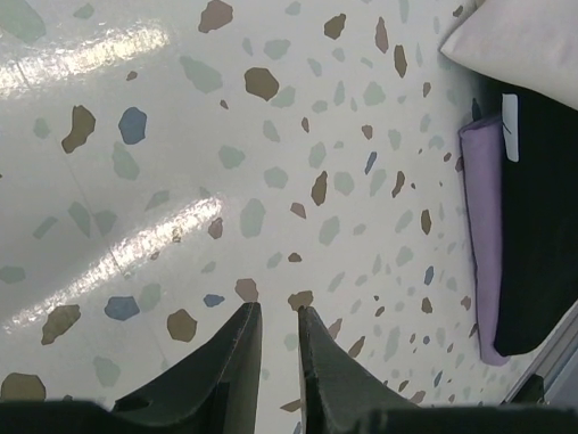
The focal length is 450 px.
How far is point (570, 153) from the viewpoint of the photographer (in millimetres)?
359

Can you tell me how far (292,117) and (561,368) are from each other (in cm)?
54.5

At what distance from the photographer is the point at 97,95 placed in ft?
0.606

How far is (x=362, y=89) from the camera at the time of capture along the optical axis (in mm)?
277

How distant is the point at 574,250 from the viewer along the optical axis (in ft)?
1.329

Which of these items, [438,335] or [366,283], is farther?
[438,335]

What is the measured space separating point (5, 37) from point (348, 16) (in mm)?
176

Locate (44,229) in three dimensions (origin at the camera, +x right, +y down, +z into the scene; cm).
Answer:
(-9.7, 0.5, 17.9)

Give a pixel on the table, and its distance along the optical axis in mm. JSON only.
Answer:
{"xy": [102, 109], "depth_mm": 187}

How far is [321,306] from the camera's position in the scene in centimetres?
28.2

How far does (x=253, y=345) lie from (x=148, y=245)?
11.3 centimetres

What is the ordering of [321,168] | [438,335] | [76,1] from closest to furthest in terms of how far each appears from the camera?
1. [76,1]
2. [321,168]
3. [438,335]

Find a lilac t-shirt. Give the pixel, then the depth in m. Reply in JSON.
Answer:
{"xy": [481, 223], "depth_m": 0.363}

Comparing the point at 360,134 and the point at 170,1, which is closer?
the point at 170,1

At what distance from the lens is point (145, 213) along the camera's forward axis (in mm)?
203

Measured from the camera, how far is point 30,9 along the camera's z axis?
167mm

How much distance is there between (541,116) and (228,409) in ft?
1.070

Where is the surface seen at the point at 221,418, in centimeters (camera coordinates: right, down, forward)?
(-1.0, 3.1, 6.7)

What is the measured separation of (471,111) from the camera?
355 millimetres
